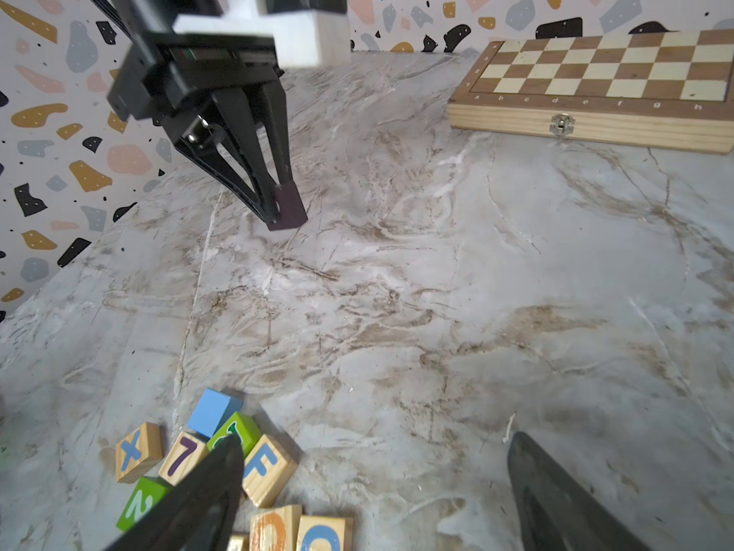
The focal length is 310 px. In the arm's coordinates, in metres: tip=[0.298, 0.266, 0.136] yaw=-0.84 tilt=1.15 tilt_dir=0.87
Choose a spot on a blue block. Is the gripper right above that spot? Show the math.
Blue block: pixel (216, 406)
Spot straight below the gripper: (436, 492)
Gap right in the image ≈ -0.165 m
Gap up in the image ≈ 0.054 m
Image right, in the arm's axes = (cos(yaw), sin(yaw)) = (cos(-0.84), sin(-0.84)) = (0.667, -0.745)
Image up, in the arm's axes = (-sin(yaw), cos(yaw)) = (0.745, 0.667)
Move = gap right * image right + gap up * image up = -0.165 * (0.667, -0.745) + 0.054 * (0.745, 0.667) = (-0.070, 0.159) m
Goal = tip + move = (0.298, 0.266) + (-0.070, 0.159) = (0.228, 0.425) m
Distance to move = sqrt((-0.070)^2 + 0.159^2) = 0.174 m
Lined up (within 0.02 m)? 0.174 >= 0.02, so no
